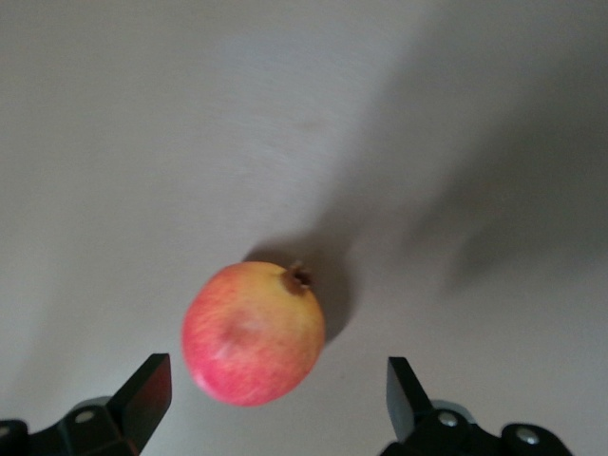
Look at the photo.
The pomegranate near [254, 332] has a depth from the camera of 7 inches.
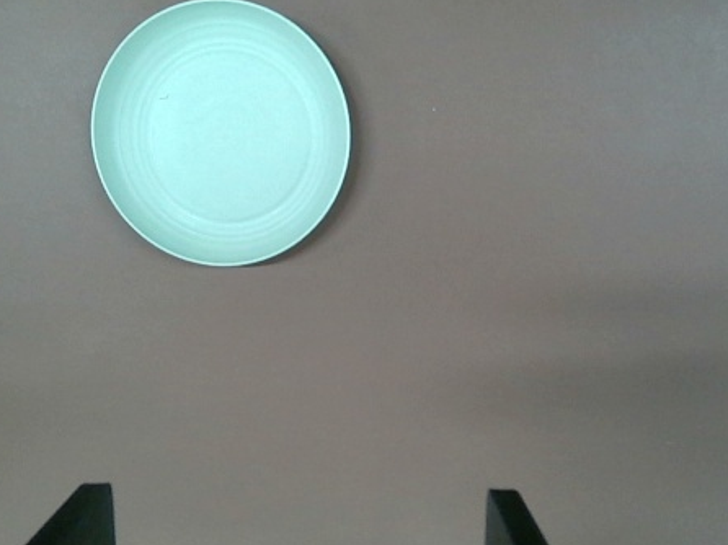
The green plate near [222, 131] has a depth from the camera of 22 inches.
